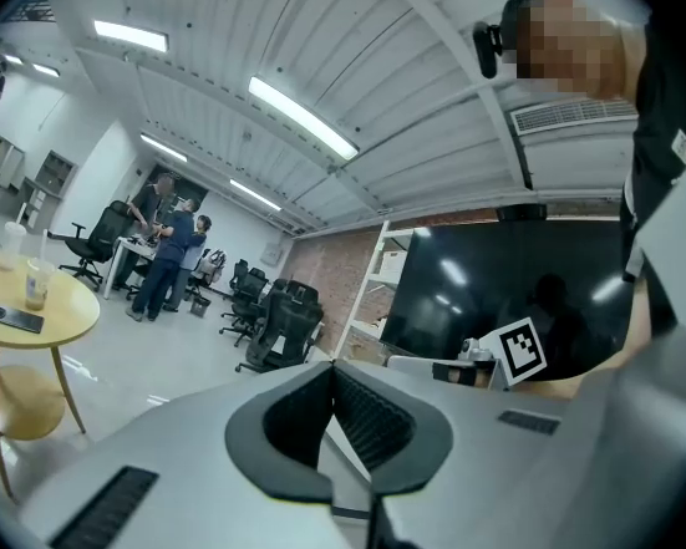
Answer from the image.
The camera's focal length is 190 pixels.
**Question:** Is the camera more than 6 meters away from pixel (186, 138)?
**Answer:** no

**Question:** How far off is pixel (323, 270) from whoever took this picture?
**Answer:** approximately 3.61 meters

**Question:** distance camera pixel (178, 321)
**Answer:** approximately 1.96 meters

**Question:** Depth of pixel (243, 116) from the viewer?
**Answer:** approximately 1.73 meters

